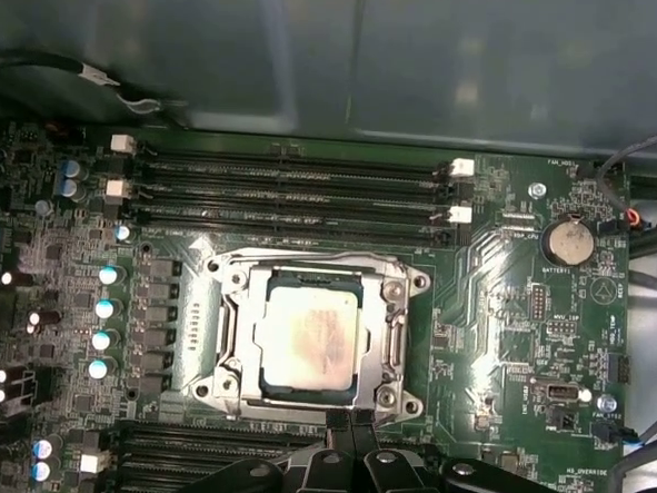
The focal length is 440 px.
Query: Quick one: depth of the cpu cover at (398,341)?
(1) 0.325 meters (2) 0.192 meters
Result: 2
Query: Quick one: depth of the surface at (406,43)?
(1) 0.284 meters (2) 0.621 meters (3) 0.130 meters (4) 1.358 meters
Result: 3
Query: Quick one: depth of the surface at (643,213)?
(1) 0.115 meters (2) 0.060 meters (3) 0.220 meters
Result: 3
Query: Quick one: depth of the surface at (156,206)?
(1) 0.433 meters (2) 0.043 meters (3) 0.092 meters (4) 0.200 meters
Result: 4
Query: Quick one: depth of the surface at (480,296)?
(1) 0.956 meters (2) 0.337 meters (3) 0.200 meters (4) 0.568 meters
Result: 3
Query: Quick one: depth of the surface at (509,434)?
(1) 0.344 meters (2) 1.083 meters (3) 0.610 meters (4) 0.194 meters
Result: 4
